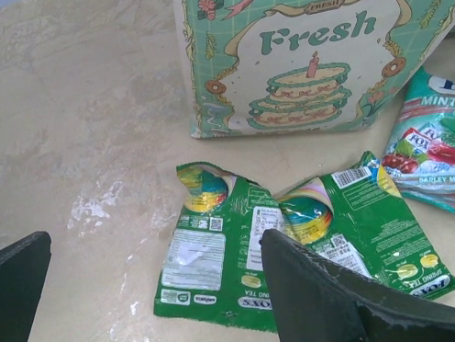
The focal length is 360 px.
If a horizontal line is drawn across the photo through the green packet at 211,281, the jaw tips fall above it.
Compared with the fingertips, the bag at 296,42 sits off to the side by 9.9 cm to the right.
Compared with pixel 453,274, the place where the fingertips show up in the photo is higher.
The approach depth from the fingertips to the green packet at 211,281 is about 7.8 cm.
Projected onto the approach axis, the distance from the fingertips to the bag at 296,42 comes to 16.6 cm.
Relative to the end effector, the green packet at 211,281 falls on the right.
